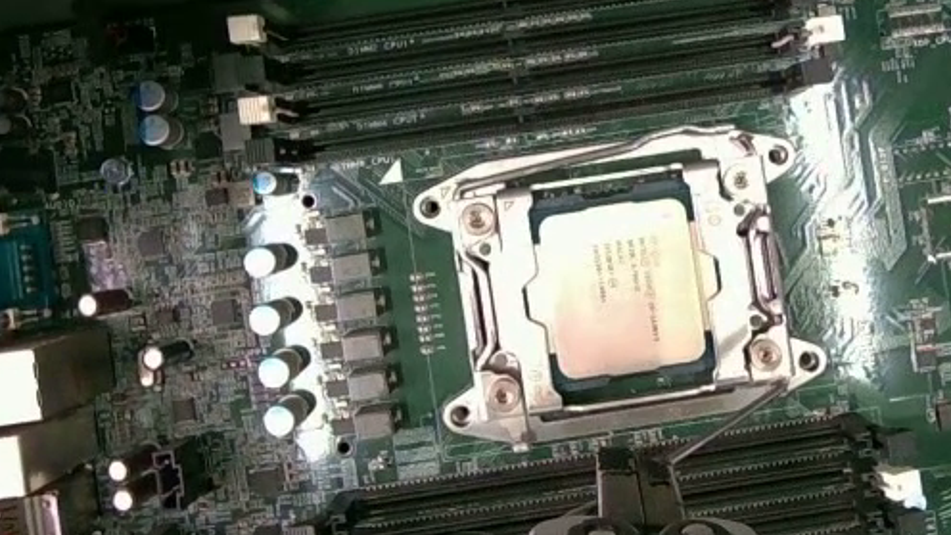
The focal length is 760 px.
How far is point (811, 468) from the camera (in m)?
0.20
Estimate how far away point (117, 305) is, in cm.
19.7
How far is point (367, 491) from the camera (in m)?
0.20
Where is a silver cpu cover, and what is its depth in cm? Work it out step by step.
Location: (618, 263)
Endpoints: (465, 309), (779, 258)
Apparent span = √((779 - 465)² + (309 - 258)²) = 318 px
Actual span ≈ 8.3 cm
Distance from the camera = focal length · actual span / apparent span = 760 · 8.3 / 318 = 19.8 cm
